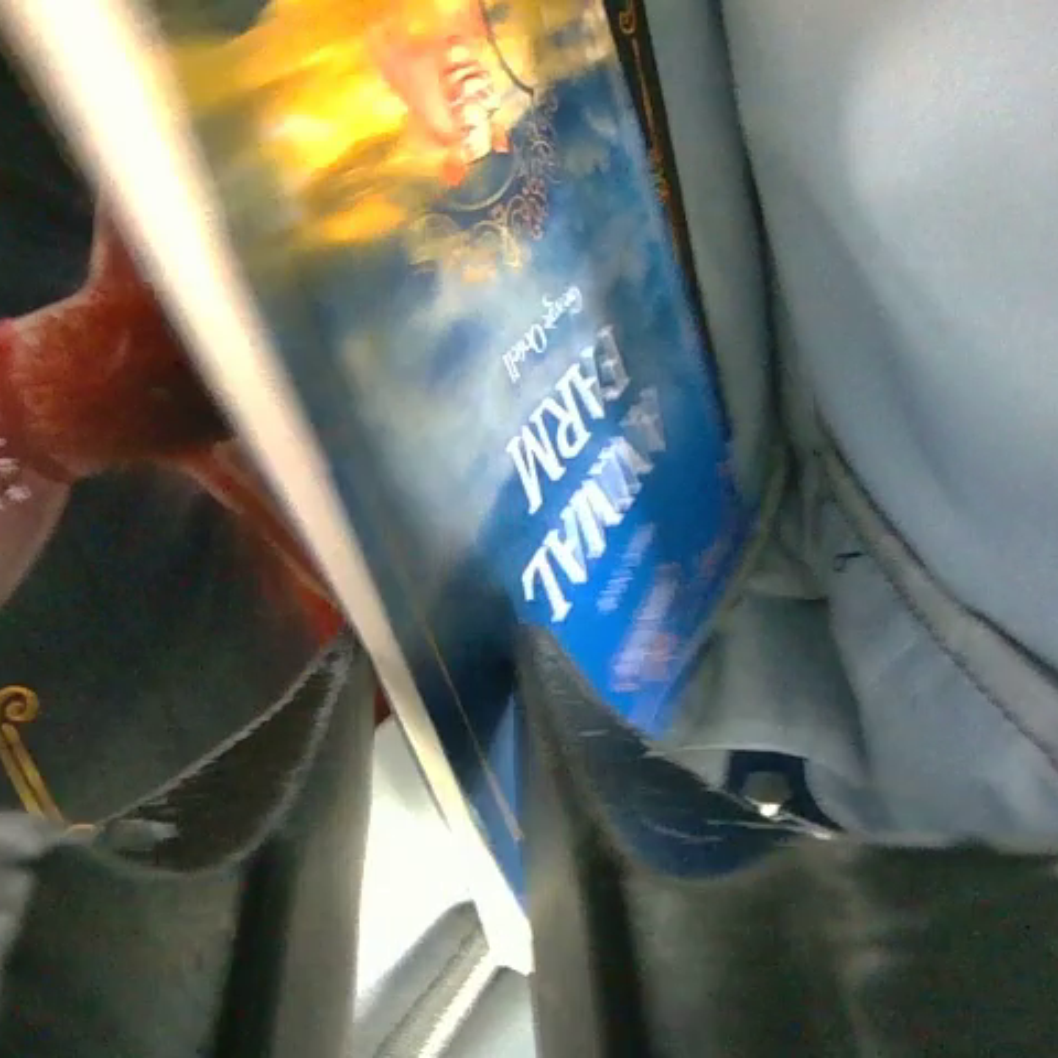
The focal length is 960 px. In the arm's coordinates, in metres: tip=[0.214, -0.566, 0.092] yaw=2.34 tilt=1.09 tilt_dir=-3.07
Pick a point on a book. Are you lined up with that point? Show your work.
Book: pixel (369, 166)
Spot straight below the gripper: (446, 651)
Error right in the picture ≈ -0.017 m
Error up in the picture ≈ 0.070 m
Picture right, in the arm's axes = (cos(yaw), sin(yaw)) = (cos(2.34), sin(2.34)) = (-0.696, 0.718)
Picture up, in the arm's axes = (-sin(yaw), cos(yaw)) = (-0.718, -0.696)
Move = error right × picture right + error up × picture up = -0.017 × (-0.696, 0.718) + 0.070 × (-0.718, -0.696) = (-0.038, -0.061) m
New position = tip + move = (0.214, -0.566) + (-0.038, -0.061) = (0.176, -0.627) m
Distance to move = √((-0.038)² + (-0.061)²) = 0.072 m
Lined up (within 0.02 m)? 0.072 ≥ 0.02, so no
